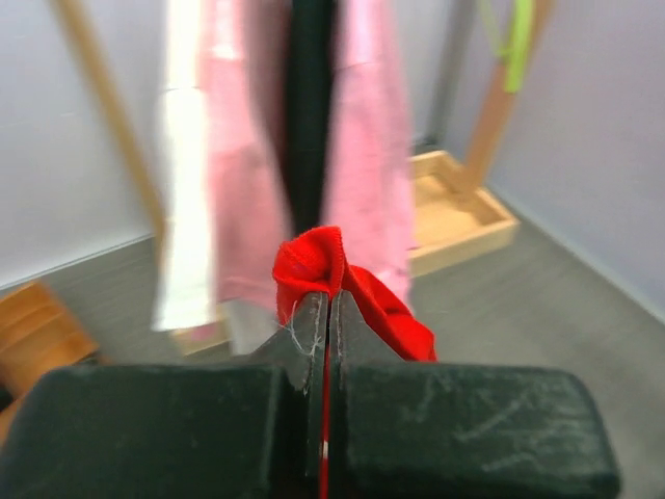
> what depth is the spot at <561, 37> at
About 65.8 centimetres
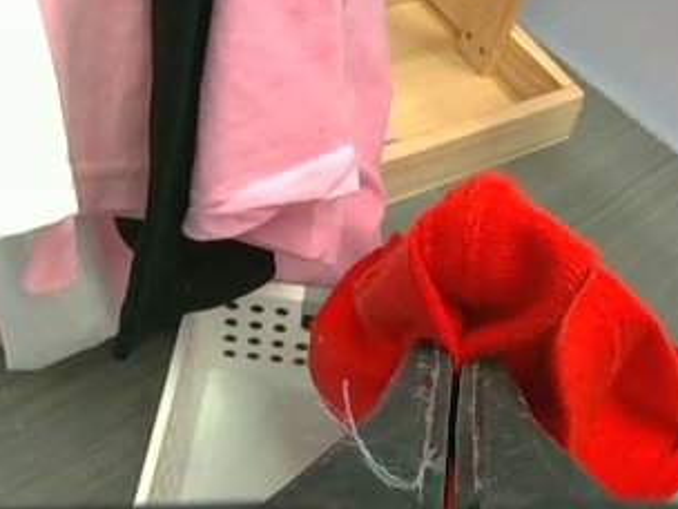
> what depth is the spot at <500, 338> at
About 13.0 centimetres
